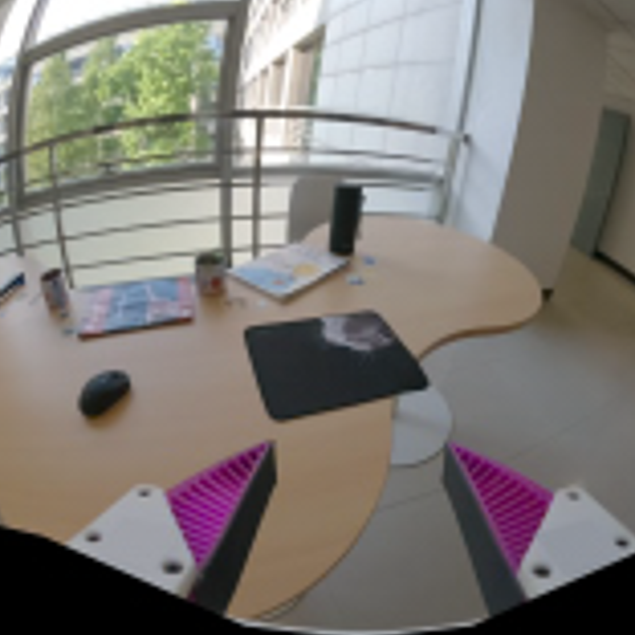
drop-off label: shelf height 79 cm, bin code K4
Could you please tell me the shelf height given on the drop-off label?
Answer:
The shelf height is 79 cm.
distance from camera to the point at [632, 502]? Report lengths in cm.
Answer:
Approximately 95 cm.
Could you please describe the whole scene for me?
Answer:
A light wooden table with a curved edge stands beside a metal railing, with large windows and green trees beyond it. On the table are a dark computer mouse, a black mat with a pale pattern, colorful books or magazines, two small cans or cups and a tall black cylinder. Two gripper fingers with magenta ribbed inner parts reach in from the bottom of the view.
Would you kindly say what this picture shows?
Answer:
It shows a robot gripper's view of a wooden table holding a computer mouse, a black mat, reading material and a few other small items, next to a railing and windows.
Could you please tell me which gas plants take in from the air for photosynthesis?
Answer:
Plants take in carbon dioxide for photosynthesis.
